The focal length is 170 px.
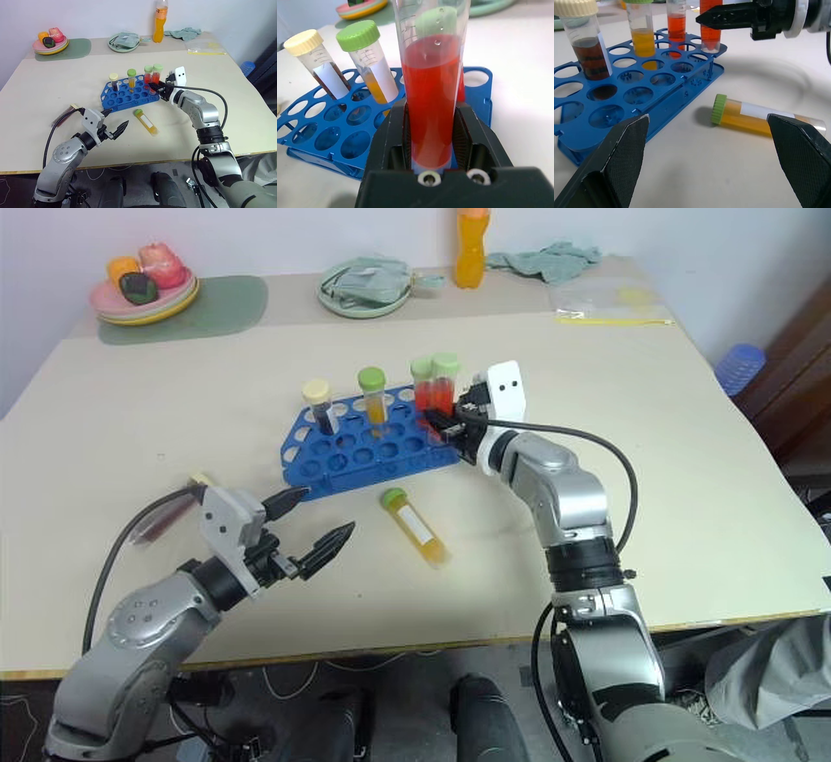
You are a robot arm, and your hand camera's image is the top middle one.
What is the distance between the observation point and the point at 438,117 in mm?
79

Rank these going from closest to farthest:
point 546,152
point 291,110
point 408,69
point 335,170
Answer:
point 408,69 < point 546,152 < point 335,170 < point 291,110

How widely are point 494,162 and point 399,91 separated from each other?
134 mm

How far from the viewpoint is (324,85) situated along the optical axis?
0.19 metres

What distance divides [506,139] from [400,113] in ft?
0.41

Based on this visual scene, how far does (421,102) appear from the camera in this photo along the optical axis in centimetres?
7.6

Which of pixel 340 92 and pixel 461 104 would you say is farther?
pixel 340 92

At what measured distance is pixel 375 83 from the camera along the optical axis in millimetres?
162

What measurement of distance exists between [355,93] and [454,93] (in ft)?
0.54

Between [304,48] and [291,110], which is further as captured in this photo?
[291,110]

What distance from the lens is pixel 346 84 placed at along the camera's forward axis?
20.6cm

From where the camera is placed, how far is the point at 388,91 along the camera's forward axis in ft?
0.56

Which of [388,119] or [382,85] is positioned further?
[382,85]

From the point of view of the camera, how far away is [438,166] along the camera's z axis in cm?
9.8

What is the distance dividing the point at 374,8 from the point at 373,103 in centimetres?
52.3

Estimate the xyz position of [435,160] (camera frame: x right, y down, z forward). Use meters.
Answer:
(0.012, 0.032, 0.096)

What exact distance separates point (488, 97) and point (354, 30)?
12.6cm

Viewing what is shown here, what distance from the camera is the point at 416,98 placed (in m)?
0.08

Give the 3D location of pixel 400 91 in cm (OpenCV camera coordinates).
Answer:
(-1.4, -1.3, 18.3)

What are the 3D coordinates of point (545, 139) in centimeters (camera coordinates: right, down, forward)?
(11.7, 3.2, 15.1)

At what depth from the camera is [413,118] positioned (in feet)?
0.28

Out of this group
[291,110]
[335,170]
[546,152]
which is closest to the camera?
[546,152]

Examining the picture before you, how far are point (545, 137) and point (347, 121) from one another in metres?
0.19
